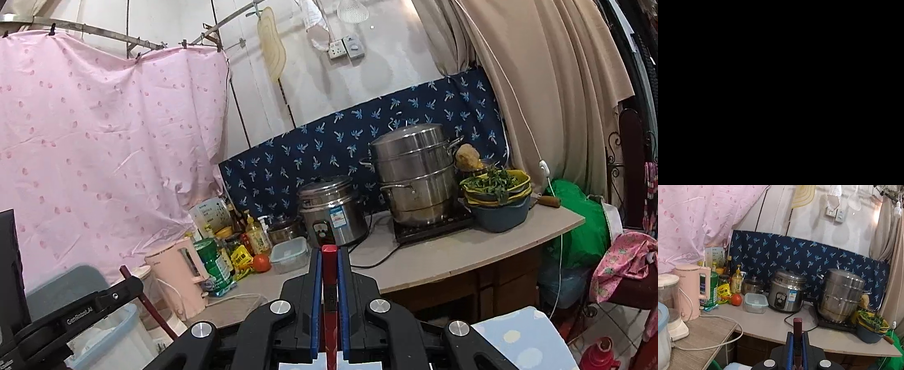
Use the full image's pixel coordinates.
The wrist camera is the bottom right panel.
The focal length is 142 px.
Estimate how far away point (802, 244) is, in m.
1.084
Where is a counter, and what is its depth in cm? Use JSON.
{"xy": [774, 324], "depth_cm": 79.0}
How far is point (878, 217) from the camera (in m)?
1.093
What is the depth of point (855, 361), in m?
0.864
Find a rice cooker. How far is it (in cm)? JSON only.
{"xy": [785, 293], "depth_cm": 90.3}
